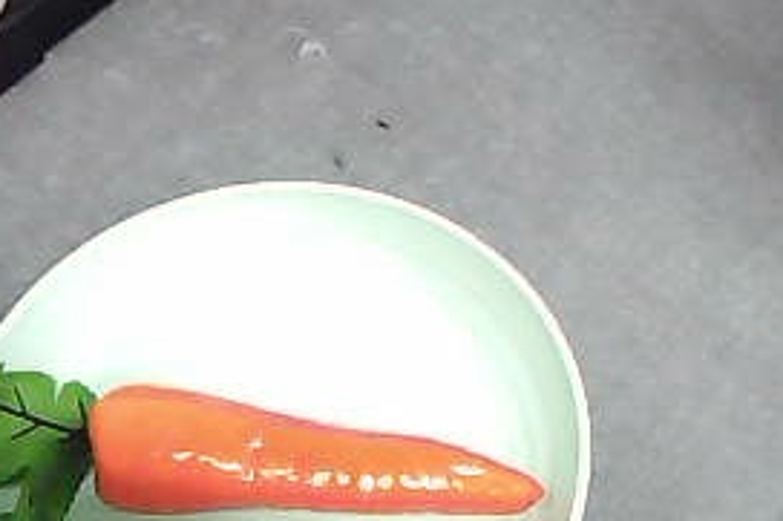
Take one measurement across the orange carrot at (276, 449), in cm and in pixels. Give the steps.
Physical size ≈ 11.8 cm
Endpoints: (93, 448), (475, 452)
Size in pixels = √((475 − 93)² + (452 − 448)²) = 382 px
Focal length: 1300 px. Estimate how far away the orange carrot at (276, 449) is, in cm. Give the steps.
Distance = focal length × physical size ÷ size in pixels = 1300 × 11.8 ÷ 382 = 40.2 cm
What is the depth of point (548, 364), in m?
0.427
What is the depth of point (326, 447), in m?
0.410
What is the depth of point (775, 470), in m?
0.432
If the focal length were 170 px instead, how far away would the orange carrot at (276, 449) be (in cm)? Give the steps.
Distance = focal length × physical size ÷ size in pixels = 170 × 11.8 ÷ 382 = 5.3 cm
